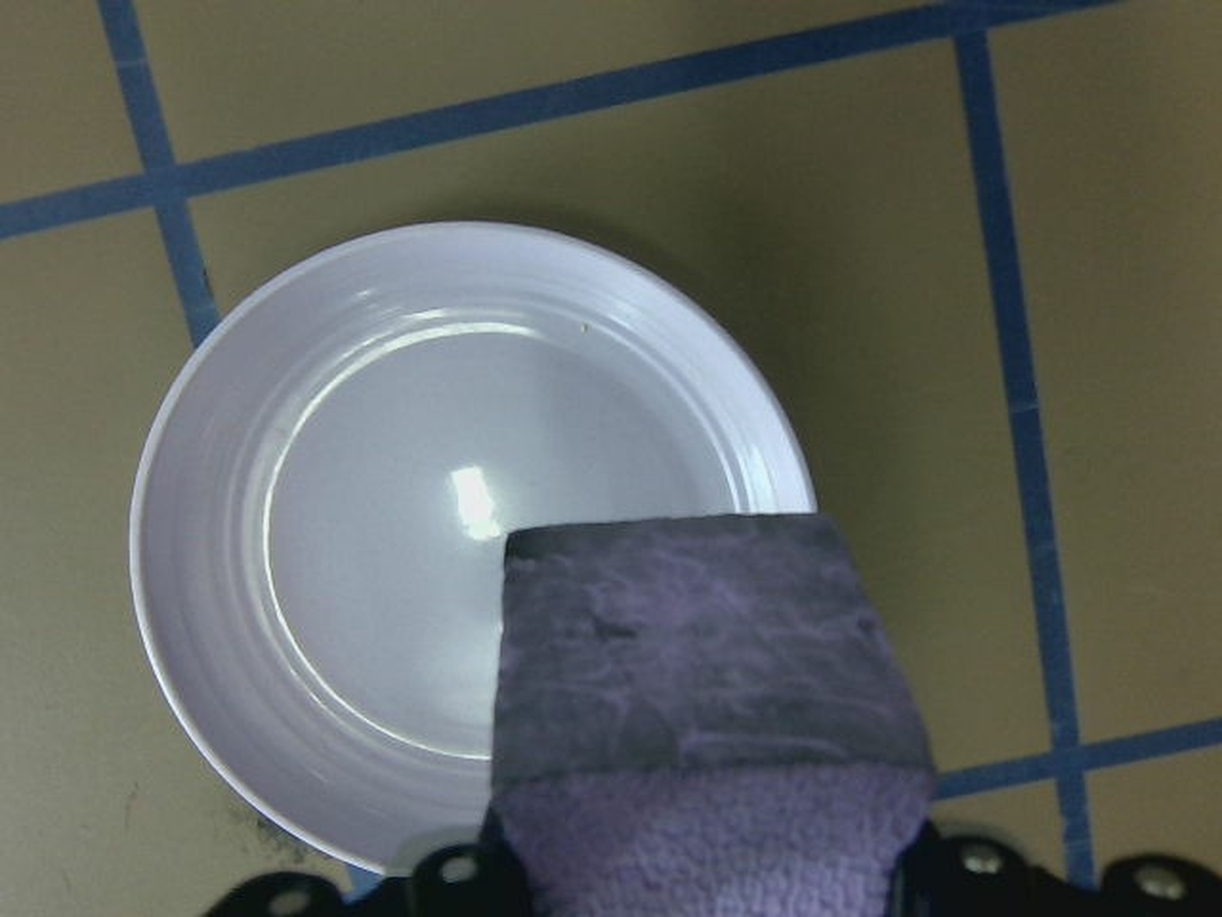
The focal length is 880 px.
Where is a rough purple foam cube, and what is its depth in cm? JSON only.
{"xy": [707, 717], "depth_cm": 12.6}
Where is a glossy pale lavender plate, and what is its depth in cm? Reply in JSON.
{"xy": [212, 537], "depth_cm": 26.2}
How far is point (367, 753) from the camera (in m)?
0.281
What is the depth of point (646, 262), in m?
0.264
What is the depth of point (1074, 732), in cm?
29.2
